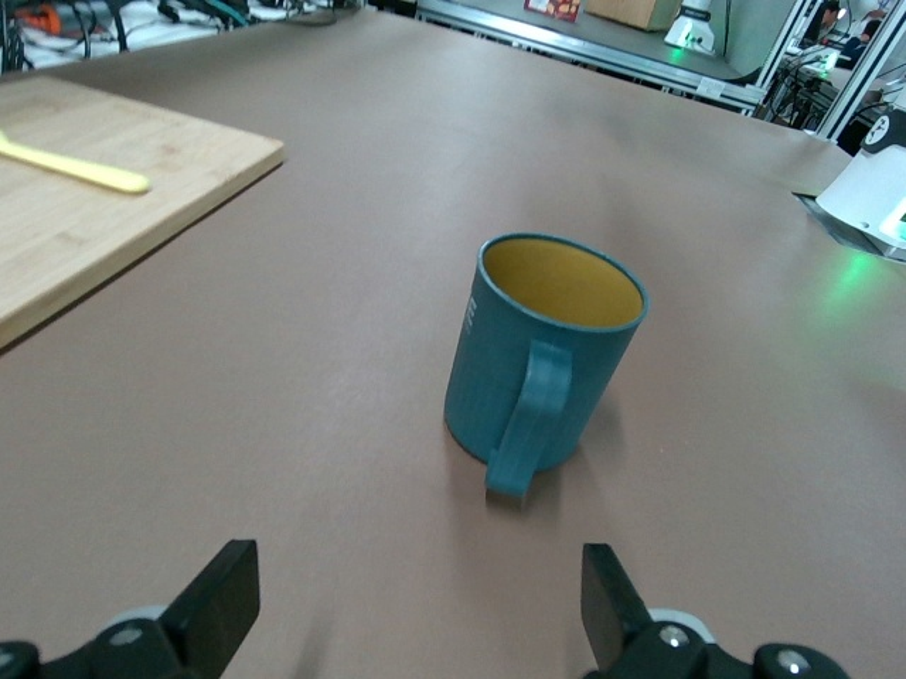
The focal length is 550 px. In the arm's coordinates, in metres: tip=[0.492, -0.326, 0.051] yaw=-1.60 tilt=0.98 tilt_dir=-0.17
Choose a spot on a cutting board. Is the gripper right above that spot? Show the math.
Cutting board: at (71, 232)
Spot straight below the gripper: (397, 636)
Offset right in the image ≈ -0.215 m
Offset up in the image ≈ 0.211 m
Image right, in the arm's axes = (cos(yaw), sin(yaw)) = (cos(-1.60), sin(-1.60)) = (-0.029, -1.000)
Image up, in the arm's axes = (-sin(yaw), cos(yaw)) = (1.000, -0.029)
Move = offset right × image right + offset up × image up = -0.215 × (-0.029, -1.000) + 0.211 × (1.000, -0.029) = (0.217, 0.209) m
New position = tip + move = (0.492, -0.326) + (0.217, 0.209) = (0.709, -0.117) m
Length of the move = √(0.217² + 0.209²) = 0.301 m
Lined up (within 0.02 m)? 0.301 ≥ 0.02, so no
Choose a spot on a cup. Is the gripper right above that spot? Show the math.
Cup: at (545, 368)
Spot straight below the gripper: (397, 636)
Offset right in the image ≈ 0.042 m
Offset up in the image ≈ 0.071 m
Image right, in the arm's axes = (cos(yaw), sin(yaw)) = (cos(-1.60), sin(-1.60)) = (-0.029, -1.000)
Image up, in the arm's axes = (-sin(yaw), cos(yaw)) = (1.000, -0.029)
Move = offset right × image right + offset up × image up = 0.042 × (-0.029, -1.000) + 0.071 × (1.000, -0.029) = (0.070, -0.044) m
New position = tip + move = (0.492, -0.326) + (0.070, -0.044) = (0.562, -0.370) m
Length of the move = √(0.070² + (-0.044)²) = 0.083 m
Lined up (within 0.02 m)? 0.083 ≥ 0.02, so no
